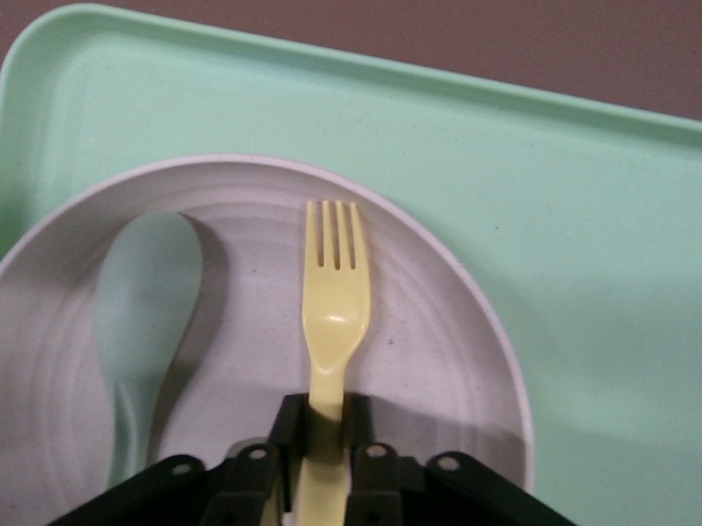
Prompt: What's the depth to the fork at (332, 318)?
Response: The camera is 5.8 inches from the fork at (332, 318).

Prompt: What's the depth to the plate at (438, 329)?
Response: The camera is 6.1 inches from the plate at (438, 329).

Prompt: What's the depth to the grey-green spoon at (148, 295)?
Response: The camera is 5.7 inches from the grey-green spoon at (148, 295).

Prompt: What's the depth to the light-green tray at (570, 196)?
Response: The camera is 6.0 inches from the light-green tray at (570, 196).

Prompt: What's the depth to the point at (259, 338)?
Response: The camera is 6.1 inches from the point at (259, 338).

